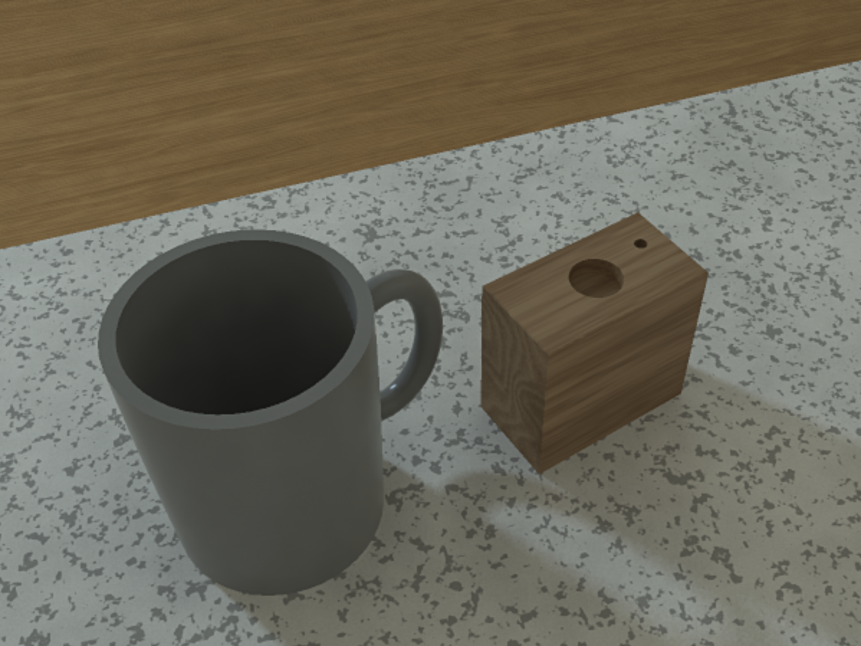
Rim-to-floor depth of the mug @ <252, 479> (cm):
8.9 cm
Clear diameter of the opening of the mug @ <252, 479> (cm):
7.0 cm
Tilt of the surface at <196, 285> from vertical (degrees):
1°
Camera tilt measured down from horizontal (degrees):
47°
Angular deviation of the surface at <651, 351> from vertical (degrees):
0°
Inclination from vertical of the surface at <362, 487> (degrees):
2°
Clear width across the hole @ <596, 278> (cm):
1.9 cm
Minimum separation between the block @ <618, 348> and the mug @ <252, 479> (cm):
1.4 cm
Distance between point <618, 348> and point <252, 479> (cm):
13.4 cm
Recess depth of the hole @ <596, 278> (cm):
0.7 cm
